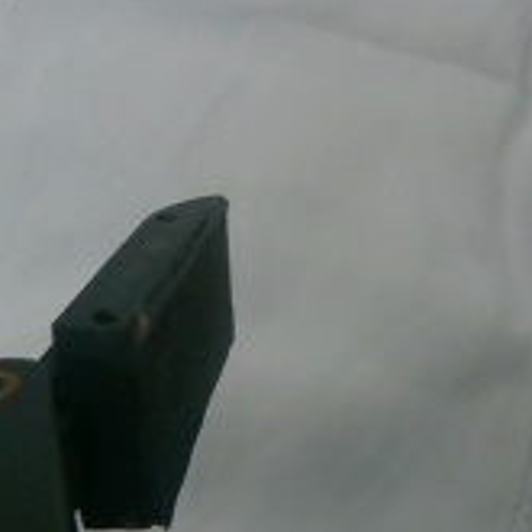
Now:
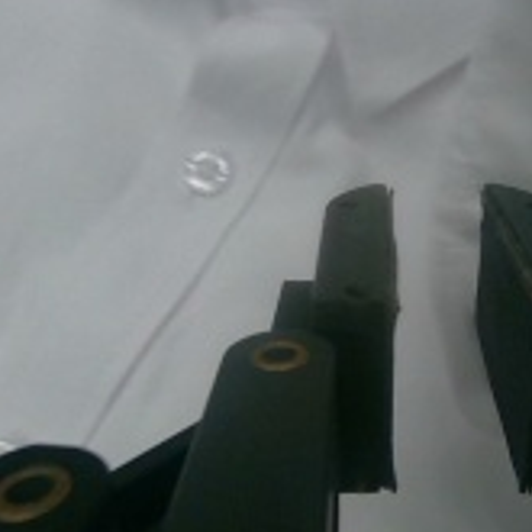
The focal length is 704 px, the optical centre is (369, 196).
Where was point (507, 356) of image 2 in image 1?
on the gripper
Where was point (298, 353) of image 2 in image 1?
on the gripper
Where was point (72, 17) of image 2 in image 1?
out of view
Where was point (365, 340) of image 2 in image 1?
on the gripper
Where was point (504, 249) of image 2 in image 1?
on the gripper
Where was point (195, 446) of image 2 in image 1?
on the gripper
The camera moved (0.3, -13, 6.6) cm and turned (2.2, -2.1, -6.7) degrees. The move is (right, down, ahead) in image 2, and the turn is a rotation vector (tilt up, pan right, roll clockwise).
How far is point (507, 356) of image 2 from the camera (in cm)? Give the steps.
In image 1: it moves with the camera, so can't triangulate
Depth by eye ≈ 8.5 cm
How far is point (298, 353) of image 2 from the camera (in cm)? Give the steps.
In image 1: it moves with the camera, so can't triangulate
Depth by eye ≈ 7.1 cm
